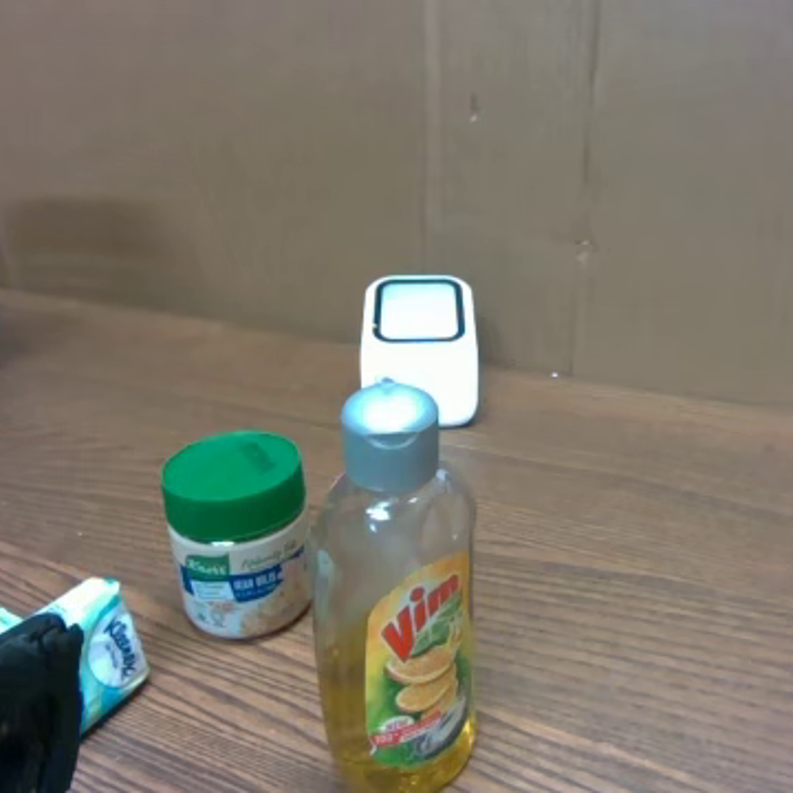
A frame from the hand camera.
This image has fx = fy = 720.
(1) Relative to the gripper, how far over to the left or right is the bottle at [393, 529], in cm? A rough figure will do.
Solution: Left 2 centimetres.
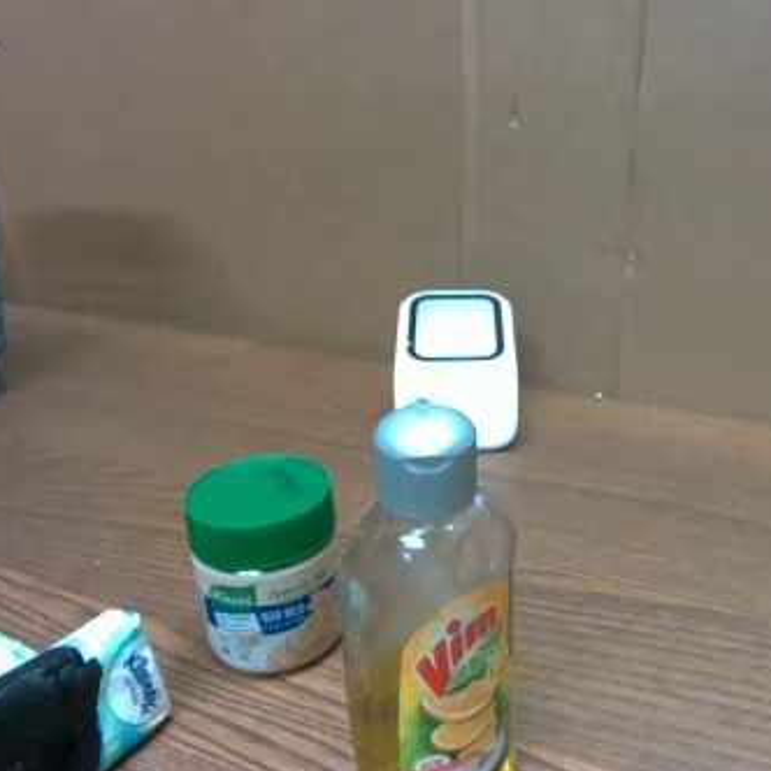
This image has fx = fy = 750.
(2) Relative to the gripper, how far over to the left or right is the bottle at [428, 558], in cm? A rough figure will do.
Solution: Left 2 centimetres.
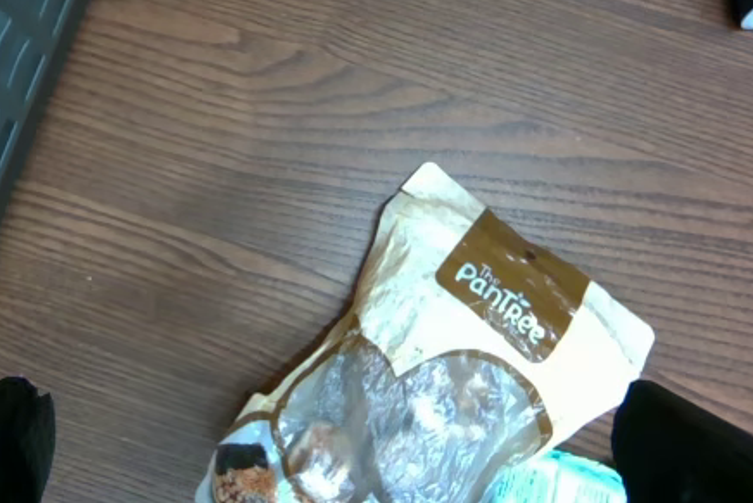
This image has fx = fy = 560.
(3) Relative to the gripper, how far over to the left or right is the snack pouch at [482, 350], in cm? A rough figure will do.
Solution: Right 9 centimetres.
